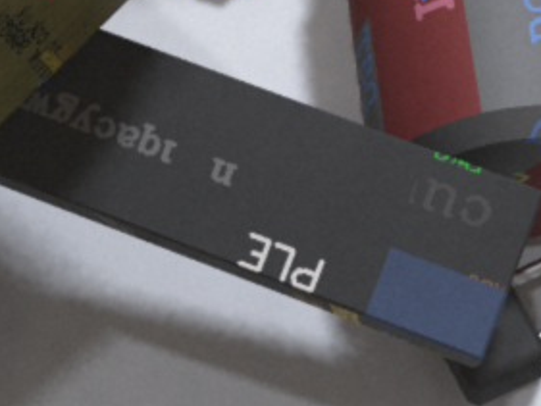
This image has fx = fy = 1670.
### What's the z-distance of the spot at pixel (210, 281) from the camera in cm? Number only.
48.9

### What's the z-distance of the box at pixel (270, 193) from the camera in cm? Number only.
39.6

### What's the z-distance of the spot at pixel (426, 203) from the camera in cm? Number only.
39.3

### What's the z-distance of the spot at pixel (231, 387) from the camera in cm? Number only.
47.4

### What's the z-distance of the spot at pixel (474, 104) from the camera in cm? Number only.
42.3

